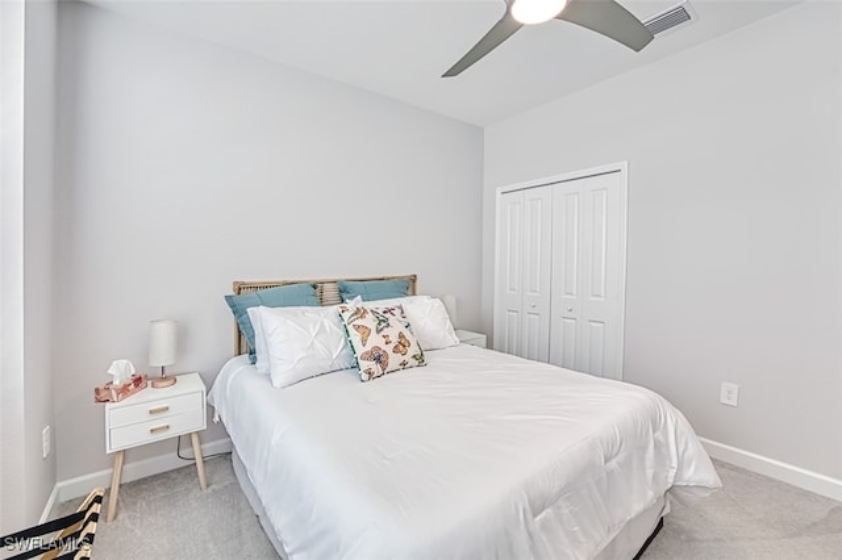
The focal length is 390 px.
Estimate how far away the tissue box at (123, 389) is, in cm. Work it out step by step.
Endpoints: (94, 397), (147, 382)
Real size ≈ 27.0 cm
Apparent size = √((147 - 94)² + (397 - 382)²) = 55 px
Depth = focal length · real size / apparent size = 390 · 27.0 / 55 = 191.5 cm
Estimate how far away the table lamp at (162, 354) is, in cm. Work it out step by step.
Endpoints: (162, 319), (162, 388)
Real size ≈ 37.1 cm
Apparent size = 388 - 319 = 69 px
Depth = focal length · real size / apparent size = 390 · 37.1 / 69 = 209.7 cm
